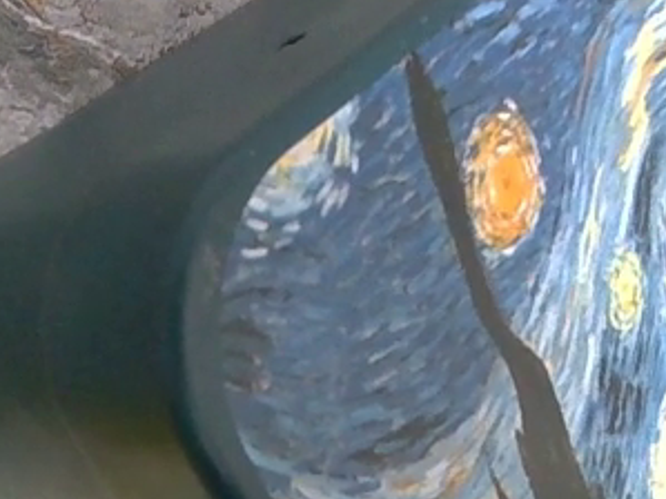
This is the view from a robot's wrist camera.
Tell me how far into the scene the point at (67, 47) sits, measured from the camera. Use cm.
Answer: 13.3 cm or so.
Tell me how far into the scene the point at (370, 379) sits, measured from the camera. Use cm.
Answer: 6.7 cm or so.
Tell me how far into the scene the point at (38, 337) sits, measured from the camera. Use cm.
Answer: 6.5 cm or so.
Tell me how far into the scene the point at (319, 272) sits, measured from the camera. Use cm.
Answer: 6.3 cm or so.
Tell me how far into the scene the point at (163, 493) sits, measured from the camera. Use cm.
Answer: 6.1 cm or so.
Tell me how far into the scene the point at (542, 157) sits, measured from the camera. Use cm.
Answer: 8.6 cm or so.
